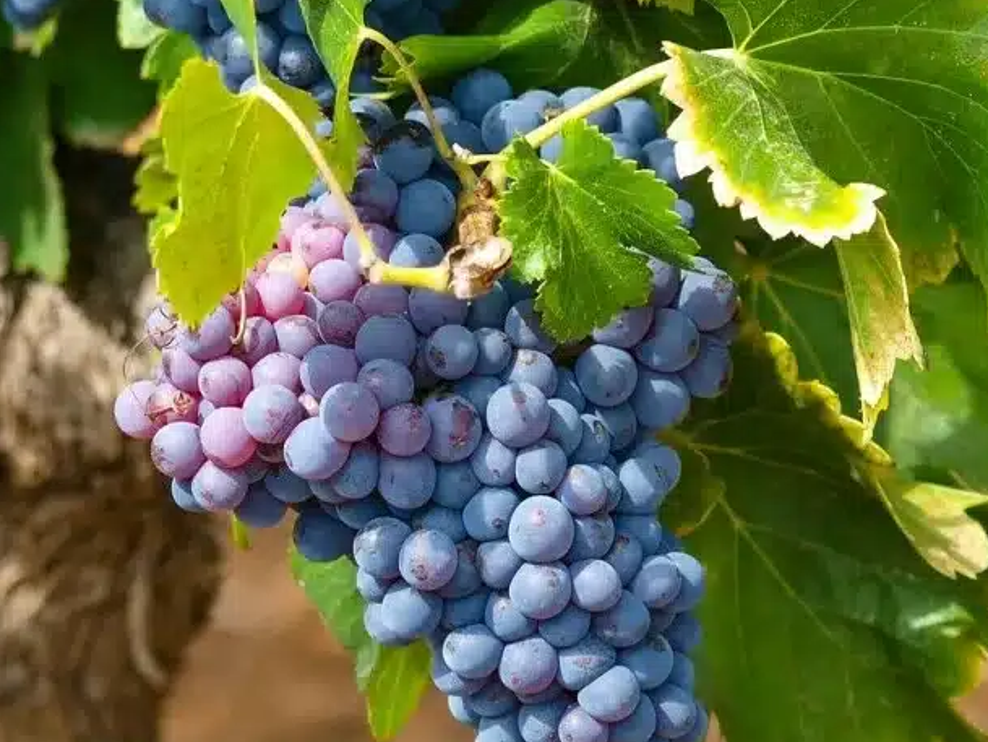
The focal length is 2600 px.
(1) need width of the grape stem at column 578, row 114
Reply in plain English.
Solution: Best guess: 0.3 cm.
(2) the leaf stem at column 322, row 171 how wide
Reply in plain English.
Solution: Around 0.3 cm, I'd say.
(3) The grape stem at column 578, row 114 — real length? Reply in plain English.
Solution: It comes to about 4.7 cm.
